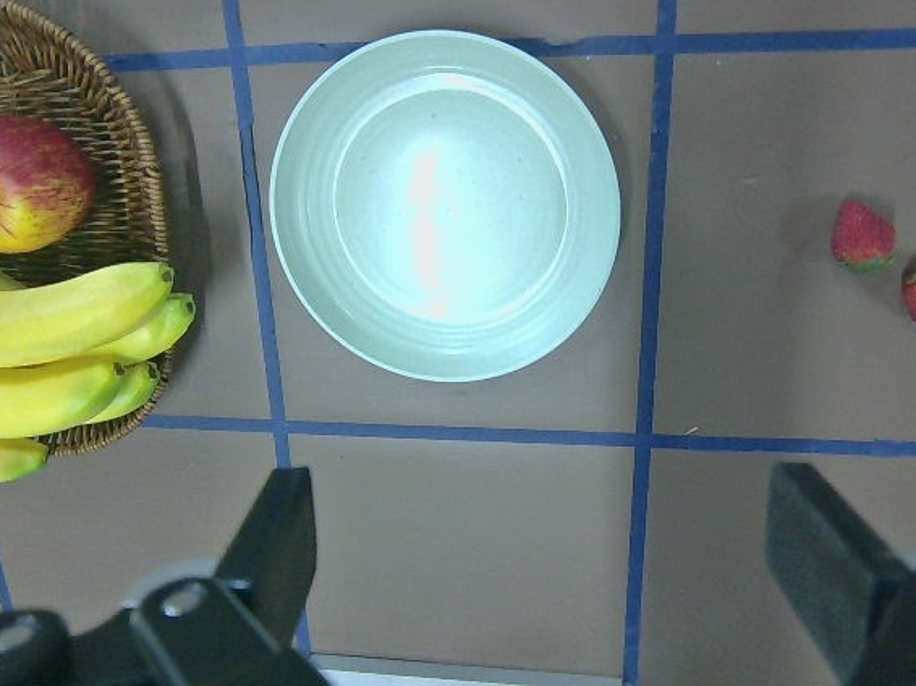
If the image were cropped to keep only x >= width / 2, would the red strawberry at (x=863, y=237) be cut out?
No
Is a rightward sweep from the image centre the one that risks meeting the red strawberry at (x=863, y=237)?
Yes
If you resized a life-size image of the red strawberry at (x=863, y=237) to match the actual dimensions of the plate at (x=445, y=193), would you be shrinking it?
No
